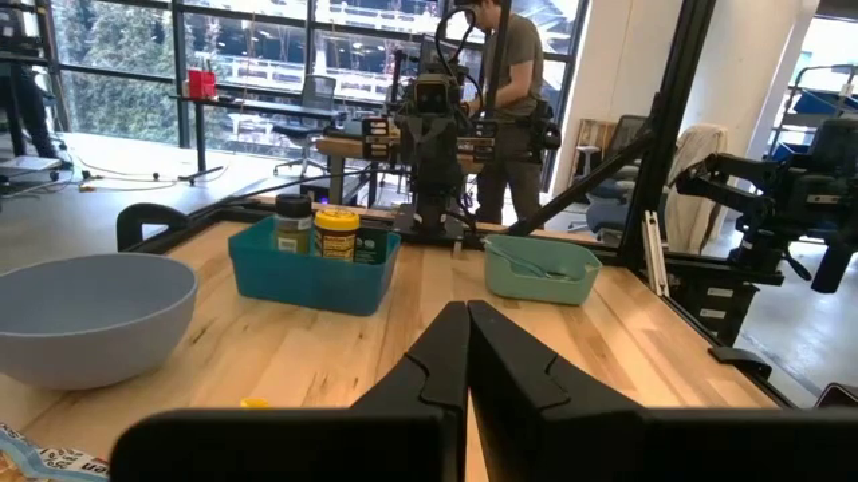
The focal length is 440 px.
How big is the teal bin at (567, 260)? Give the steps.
Real size ≈ 14.7 cm
Edge pixels: (485, 263), (596, 276)
Size in pixels = √((596 - 485)² + (276 - 263)²) = 112 px
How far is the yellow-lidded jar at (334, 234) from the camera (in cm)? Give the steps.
Real size ≈ 5.3 cm
Edge pixels: (331, 257), (339, 209)
Size in pixels = √((339 - 331)² + (257 - 209)²) = 49 px
Distance = focal length × real size / size in pixels = 440 × 5.3 / 49 = 47.6 cm
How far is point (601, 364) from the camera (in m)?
0.46
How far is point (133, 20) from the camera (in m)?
3.96
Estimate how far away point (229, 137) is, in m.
4.33
